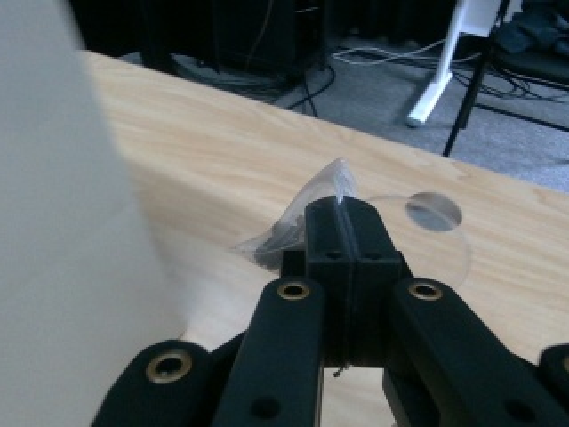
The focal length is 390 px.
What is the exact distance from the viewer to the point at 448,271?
0.297m

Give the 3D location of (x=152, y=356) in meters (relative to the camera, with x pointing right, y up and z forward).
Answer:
(-0.020, -0.022, 0.060)

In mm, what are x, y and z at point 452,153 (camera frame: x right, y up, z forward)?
(586, 207, 1322)

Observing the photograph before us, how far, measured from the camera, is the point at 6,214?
0.426 ft

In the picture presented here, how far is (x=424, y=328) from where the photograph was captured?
62 millimetres

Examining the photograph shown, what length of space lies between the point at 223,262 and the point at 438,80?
1604mm

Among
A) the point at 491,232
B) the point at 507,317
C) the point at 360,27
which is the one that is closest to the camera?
the point at 507,317

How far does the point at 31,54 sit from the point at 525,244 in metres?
0.349

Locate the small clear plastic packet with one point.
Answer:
[301,221]

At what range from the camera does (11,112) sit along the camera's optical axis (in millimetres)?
120

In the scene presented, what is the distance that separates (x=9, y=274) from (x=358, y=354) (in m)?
0.127

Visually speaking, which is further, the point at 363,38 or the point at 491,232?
the point at 363,38

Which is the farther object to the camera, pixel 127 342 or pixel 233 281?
pixel 233 281

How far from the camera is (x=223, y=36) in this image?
1.563m

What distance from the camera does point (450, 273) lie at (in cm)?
29.6

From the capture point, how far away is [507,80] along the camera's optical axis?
1690mm

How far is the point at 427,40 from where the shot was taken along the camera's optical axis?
1843mm

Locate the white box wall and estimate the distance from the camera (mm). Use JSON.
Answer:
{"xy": [18, 221], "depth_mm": 134}
